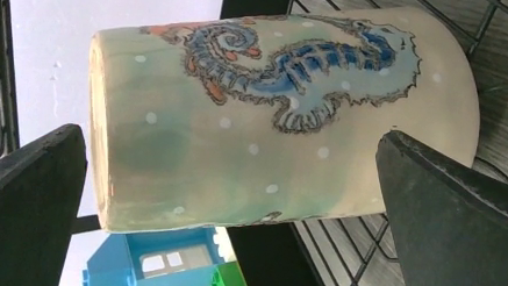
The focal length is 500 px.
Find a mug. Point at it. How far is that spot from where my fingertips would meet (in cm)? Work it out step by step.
Where the fingertips would meet: at (230, 141), depth ≈ 14.9 cm
Mug: at (248, 106), depth ≈ 16.6 cm
Ahead = object depth - fingertip depth = 16.6 - 14.9 = 1.7 cm
Right of the fingertips ≈ 0.6 cm
Down from the fingertips ≈ -0.9 cm
Straight-line distance = sqrt(ahead^2 + right^2 + down^2) = sqrt(1.7^2 + 0.6^2 + (-0.9)^2) = 2.0 cm
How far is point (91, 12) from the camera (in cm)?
52.7
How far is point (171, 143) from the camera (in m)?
0.16
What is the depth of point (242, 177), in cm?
16.8
